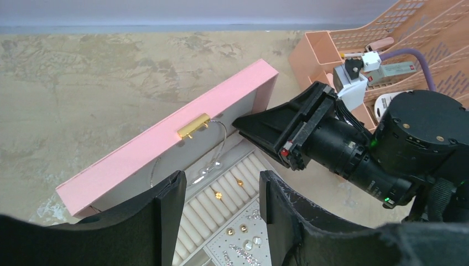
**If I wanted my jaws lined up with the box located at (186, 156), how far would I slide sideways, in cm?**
Left: 5.6 cm

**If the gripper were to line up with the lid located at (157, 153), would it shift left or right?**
Left

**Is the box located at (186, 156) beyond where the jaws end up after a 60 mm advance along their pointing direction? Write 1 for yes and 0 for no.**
1

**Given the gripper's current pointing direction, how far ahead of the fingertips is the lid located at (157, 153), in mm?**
52 mm

